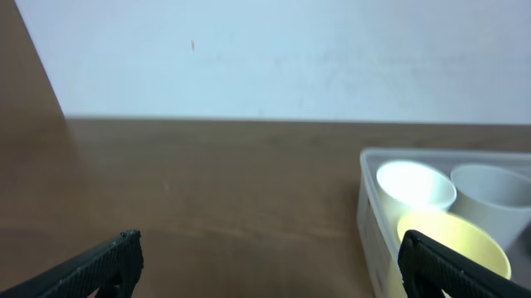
distance left right from fingers to the container near <380, 242> (centimeters)? No need to be exact. Format: JSON Use signs: + is right.
=> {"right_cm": 10}
At what distance from the camera does the container near <380, 242> appear (centimeters)? No need to be exact. Format: JSON
=> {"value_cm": 23}
